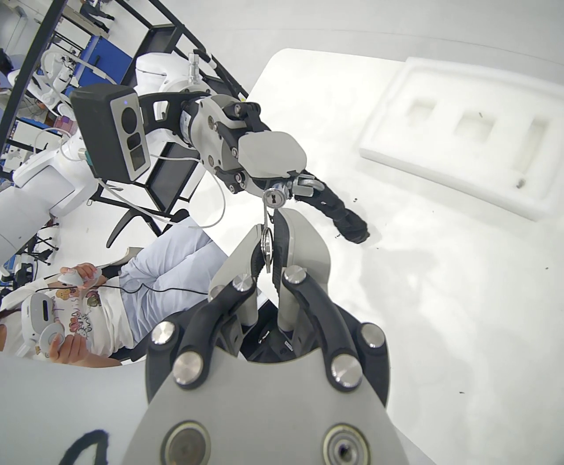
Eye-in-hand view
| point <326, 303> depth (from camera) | 7.5 centimeters |
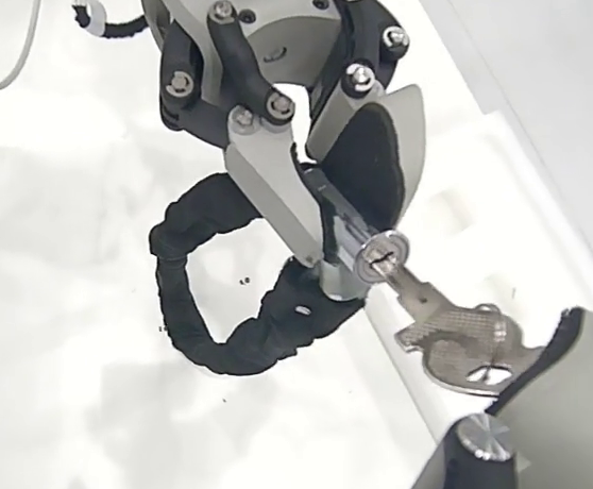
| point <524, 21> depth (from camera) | 143.7 centimeters |
